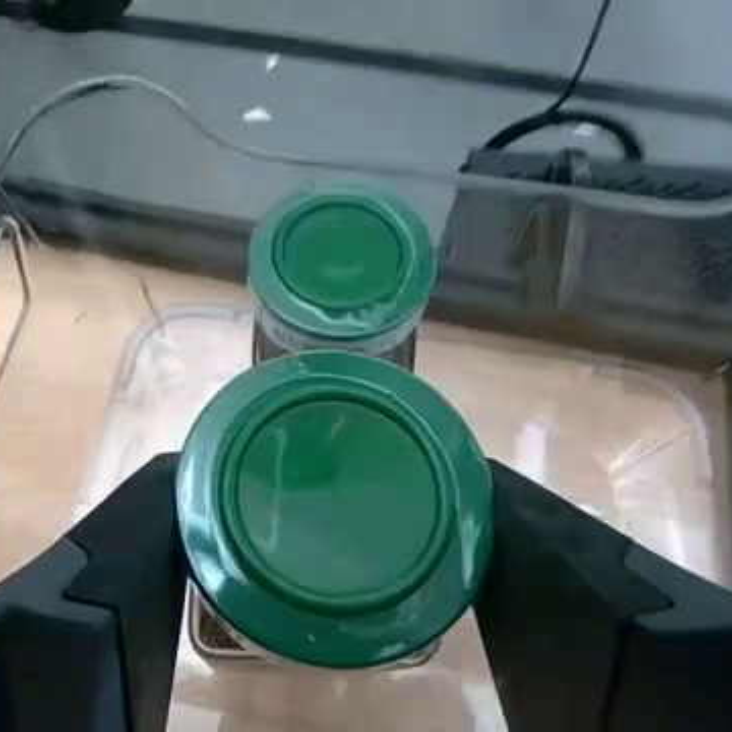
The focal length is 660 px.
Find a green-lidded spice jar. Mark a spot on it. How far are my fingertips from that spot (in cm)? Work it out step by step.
Where the fingertips would meet: pixel (332, 482), depth: about 10.9 cm
Green-lidded spice jar: pixel (336, 480), depth: about 8.4 cm
Forward = object depth - fingertip depth = 8.4 - 10.9 = -2.5 cm
Right of the fingertips: about -0.2 cm
Down from the fingertips: about -0.4 cm
Straight-line distance = sqrt(forward^2 + right^2 + down^2) = sqrt((-2.5)^2 + (-0.2)^2 + (-0.4)^2) = 2.5 cm
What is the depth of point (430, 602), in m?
0.079
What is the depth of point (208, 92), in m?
1.541
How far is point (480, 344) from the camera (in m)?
0.268
